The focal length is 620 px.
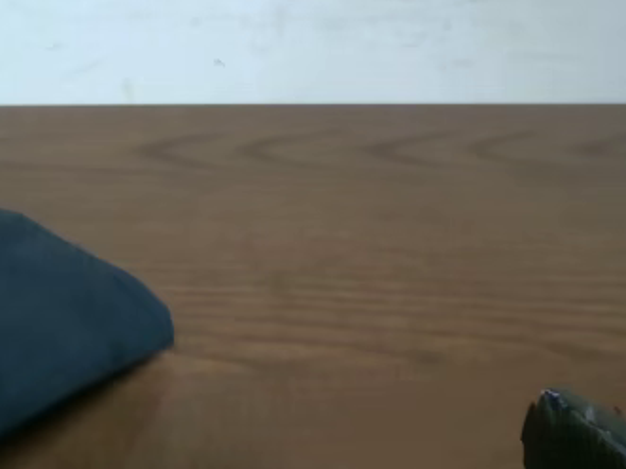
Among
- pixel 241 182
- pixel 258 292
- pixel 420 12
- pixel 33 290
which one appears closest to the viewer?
pixel 33 290

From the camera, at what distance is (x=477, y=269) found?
0.41 meters

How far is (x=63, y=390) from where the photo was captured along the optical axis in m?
0.26

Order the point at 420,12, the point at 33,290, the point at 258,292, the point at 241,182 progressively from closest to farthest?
the point at 33,290
the point at 258,292
the point at 241,182
the point at 420,12

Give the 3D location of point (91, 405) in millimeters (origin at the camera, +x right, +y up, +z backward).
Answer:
(-109, -84, -294)

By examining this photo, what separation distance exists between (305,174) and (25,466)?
0.995 feet

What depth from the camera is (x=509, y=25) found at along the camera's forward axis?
0.59 meters

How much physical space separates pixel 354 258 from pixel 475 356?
0.10 metres

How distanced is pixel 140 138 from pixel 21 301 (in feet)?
0.95

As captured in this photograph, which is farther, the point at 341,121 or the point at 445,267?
the point at 341,121

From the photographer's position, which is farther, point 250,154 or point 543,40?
point 543,40

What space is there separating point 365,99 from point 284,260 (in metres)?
0.27

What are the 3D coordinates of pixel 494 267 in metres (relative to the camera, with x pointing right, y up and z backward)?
(0.117, -0.021, -0.419)

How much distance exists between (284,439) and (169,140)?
0.32 meters

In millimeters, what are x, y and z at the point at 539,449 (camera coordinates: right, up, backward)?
(33, -32, -98)

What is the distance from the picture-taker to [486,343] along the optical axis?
14.13 inches

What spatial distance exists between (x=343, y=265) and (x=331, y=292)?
2.8cm

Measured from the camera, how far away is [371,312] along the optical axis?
370mm

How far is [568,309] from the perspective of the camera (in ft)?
1.28

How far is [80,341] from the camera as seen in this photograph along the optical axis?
10.58 inches

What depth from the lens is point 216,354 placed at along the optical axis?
0.33 metres

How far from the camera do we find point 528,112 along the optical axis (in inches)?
24.95

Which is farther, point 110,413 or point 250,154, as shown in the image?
point 250,154
